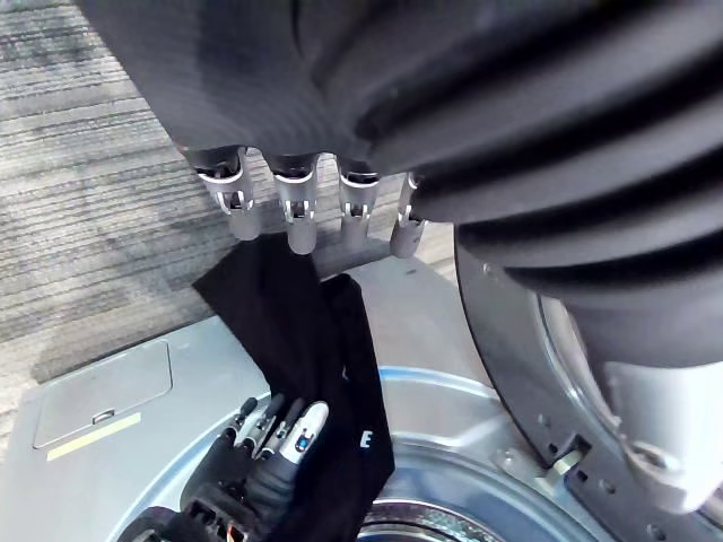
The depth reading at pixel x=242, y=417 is 306 millimetres.
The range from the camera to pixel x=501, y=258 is 72 millimetres.
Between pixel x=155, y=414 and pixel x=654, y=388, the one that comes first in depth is pixel x=654, y=388.
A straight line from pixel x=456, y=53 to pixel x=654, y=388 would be 71 millimetres long.
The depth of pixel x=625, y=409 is 78 millimetres.
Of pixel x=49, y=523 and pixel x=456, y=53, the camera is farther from pixel x=49, y=523.
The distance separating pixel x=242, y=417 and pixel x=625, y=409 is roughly 300 millimetres.
